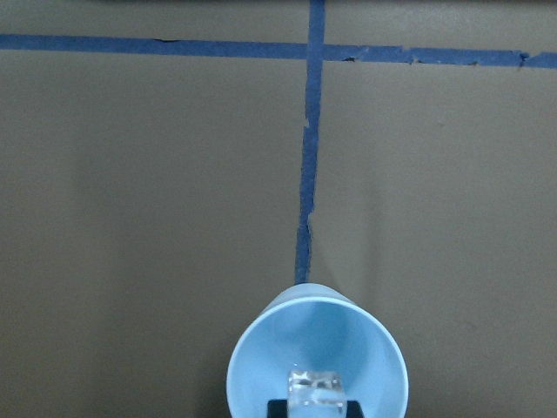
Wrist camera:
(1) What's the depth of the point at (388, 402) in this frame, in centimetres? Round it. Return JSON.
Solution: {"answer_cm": 18}
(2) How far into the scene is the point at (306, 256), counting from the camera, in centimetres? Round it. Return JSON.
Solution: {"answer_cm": 25}
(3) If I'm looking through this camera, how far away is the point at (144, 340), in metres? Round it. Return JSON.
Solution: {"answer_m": 0.26}
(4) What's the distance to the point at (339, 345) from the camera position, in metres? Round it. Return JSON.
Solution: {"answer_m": 0.24}
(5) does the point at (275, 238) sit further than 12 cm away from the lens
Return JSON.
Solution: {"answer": true}
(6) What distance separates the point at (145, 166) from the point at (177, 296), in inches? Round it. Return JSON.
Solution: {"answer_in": 3}
